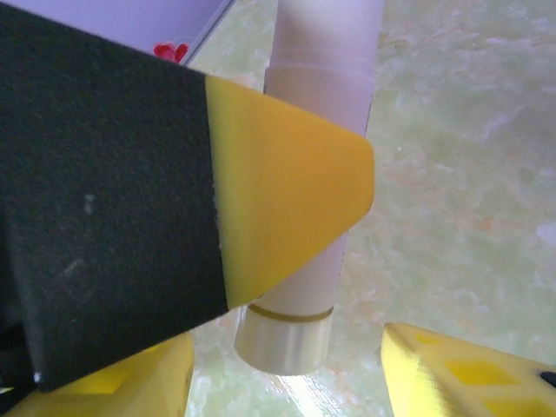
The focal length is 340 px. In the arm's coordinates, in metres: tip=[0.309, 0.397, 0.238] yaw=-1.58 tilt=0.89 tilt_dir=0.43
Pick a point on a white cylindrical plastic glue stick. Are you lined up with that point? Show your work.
White cylindrical plastic glue stick: pixel (321, 69)
Where the gripper would land if lowered vertically: (286, 341)
Offset right in the image: about 0.029 m
Offset up in the image: about 0.051 m
Image right, in the arm's axes = (cos(yaw), sin(yaw)) = (cos(-1.58), sin(-1.58)) = (-0.009, -1.000)
Image up, in the arm's axes = (-sin(yaw), cos(yaw)) = (1.000, -0.009)
Move = offset right * image right + offset up * image up = 0.029 * (-0.009, -1.000) + 0.051 * (1.000, -0.009) = (0.051, -0.029) m
New position = tip + move = (0.309, 0.397) + (0.051, -0.029) = (0.360, 0.368) m
Length of the move = sqrt(0.051^2 + (-0.029)^2) = 0.059 m
Lined up (within 0.02 m)? 0.059 >= 0.02, so no
